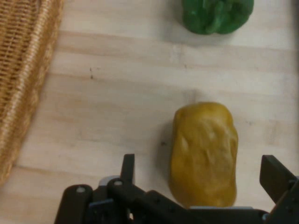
(1) Who's farther from the camera here, pixel (124, 59) or the potato seen at (204, 154)?
Solution: pixel (124, 59)
(2) What's the depth to pixel (88, 51)?
Solution: around 28.9 cm
(3) Give an estimate of the distance between the potato seen at (204, 154) and pixel (15, 38).
Solution: around 22.0 cm
(4) For this image, is pixel (144, 123) less than 49 cm away from the camera?
Solution: yes
(5) the depth at pixel (17, 170)?
Solution: around 26.3 cm
(6) Depth reading at pixel (15, 38)?
Solution: around 28.7 cm
(7) So is pixel (117, 87) further from the camera than 12 cm, would you say?
Solution: yes
